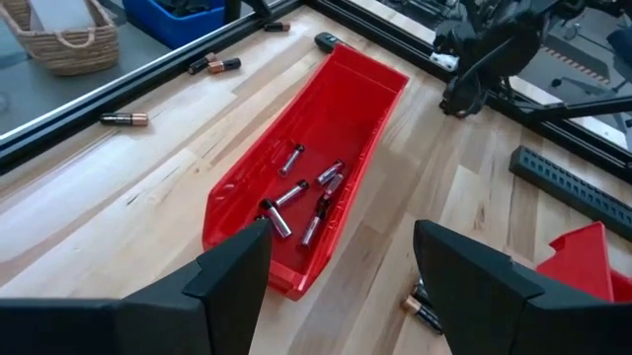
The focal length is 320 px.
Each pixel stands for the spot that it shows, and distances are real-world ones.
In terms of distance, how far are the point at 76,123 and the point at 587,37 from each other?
14.688ft

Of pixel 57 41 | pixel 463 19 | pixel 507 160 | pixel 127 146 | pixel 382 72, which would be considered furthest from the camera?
pixel 57 41

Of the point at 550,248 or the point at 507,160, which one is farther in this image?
the point at 507,160

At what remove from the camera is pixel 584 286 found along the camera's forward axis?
1.017ft

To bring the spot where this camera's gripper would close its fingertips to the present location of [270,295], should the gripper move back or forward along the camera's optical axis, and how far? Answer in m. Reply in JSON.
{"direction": "forward", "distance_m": 0.196}

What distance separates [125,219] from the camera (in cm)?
31.1

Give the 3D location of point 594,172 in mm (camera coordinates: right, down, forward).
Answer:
(501, -15, 572)

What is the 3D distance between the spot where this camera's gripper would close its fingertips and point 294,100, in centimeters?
24.0

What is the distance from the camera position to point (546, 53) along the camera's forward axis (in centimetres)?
312.4

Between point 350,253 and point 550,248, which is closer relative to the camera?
point 350,253

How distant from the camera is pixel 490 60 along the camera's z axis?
41.3cm

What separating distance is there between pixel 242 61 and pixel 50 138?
27.2 cm

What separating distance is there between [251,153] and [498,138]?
0.473 metres

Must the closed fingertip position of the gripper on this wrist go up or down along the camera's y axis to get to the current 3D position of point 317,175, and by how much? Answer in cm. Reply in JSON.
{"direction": "up", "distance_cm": 2.6}

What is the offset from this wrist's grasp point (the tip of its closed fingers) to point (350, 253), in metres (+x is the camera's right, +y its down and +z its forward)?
(0.025, 0.062, 0.243)

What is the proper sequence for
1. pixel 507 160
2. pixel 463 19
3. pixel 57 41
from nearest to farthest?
pixel 463 19 < pixel 507 160 < pixel 57 41

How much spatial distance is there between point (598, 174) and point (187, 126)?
2.280ft

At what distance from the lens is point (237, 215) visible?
311 millimetres

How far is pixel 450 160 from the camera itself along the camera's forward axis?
491 millimetres

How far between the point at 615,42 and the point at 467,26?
2928 millimetres

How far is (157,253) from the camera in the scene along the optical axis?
30.0cm

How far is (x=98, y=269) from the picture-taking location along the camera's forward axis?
0.916 feet

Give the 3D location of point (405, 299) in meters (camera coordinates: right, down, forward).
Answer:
(0.090, 0.123, 0.330)

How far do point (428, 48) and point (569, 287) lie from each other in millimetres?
676

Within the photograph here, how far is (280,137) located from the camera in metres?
0.331

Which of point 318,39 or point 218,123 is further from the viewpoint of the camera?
point 318,39

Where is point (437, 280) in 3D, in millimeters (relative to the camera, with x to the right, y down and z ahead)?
(34, 28, 90)
